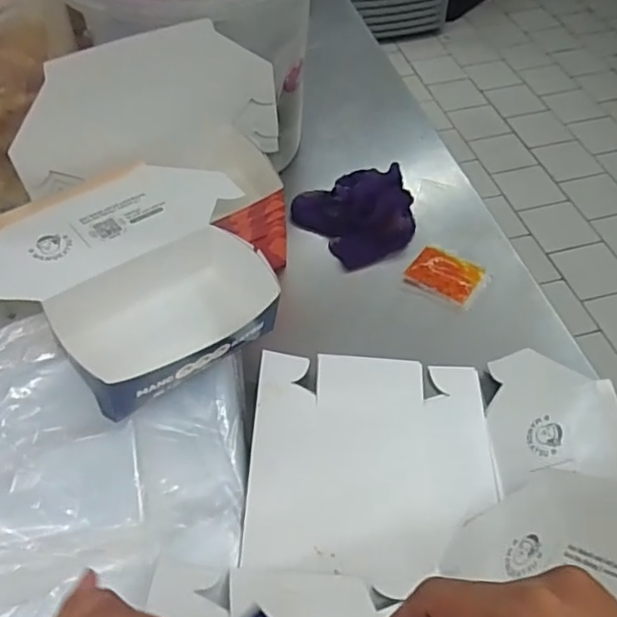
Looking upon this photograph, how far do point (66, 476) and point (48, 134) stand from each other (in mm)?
320

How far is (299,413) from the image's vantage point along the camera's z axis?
0.57 meters

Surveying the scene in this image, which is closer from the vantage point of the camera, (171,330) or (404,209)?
(171,330)

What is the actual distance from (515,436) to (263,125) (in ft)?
1.44

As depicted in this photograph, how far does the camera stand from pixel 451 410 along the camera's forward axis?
1.923 feet

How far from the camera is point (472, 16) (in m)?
2.36

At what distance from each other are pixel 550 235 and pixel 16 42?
1660 mm

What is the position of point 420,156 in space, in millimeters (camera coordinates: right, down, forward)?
(159, -216, 842)

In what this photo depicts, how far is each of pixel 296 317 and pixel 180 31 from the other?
1.012 ft

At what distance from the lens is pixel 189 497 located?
0.50m

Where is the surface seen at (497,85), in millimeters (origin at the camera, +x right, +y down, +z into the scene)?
(705, -835, 2221)

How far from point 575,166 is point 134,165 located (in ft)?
5.60

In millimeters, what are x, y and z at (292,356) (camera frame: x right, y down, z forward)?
(-17, 50, 615)

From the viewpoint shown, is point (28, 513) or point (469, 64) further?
point (469, 64)

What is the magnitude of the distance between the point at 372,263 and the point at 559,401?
0.28m

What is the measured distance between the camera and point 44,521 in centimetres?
47.0

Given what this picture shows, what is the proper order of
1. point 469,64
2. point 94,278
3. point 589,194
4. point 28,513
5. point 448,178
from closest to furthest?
point 28,513 < point 94,278 < point 448,178 < point 589,194 < point 469,64

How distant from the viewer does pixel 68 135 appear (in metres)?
0.57

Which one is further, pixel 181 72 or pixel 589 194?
pixel 589 194

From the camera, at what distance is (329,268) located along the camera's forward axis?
715mm

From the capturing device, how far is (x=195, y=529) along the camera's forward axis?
480 millimetres

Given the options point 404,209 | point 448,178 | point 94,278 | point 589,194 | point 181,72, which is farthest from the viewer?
point 589,194

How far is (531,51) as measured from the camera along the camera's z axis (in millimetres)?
2307
